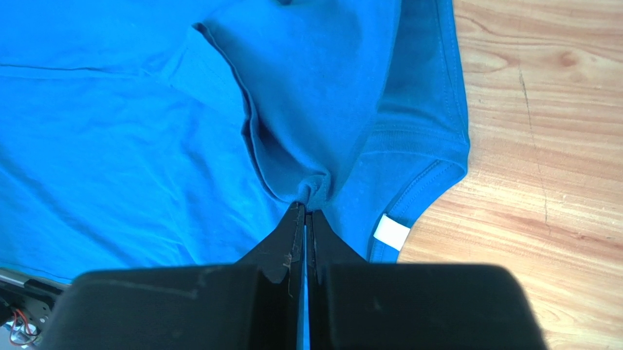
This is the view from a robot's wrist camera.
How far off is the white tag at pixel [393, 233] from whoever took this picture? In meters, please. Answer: about 0.254 m
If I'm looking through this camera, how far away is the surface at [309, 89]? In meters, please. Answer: about 0.207 m
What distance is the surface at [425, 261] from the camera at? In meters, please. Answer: about 0.268 m
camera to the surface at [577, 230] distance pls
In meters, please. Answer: about 0.223 m
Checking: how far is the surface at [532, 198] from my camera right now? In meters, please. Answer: about 0.222 m
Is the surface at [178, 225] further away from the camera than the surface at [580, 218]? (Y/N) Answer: Y
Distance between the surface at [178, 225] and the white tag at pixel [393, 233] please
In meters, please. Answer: about 0.213 m
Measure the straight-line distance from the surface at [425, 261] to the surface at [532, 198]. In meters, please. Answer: about 0.095 m
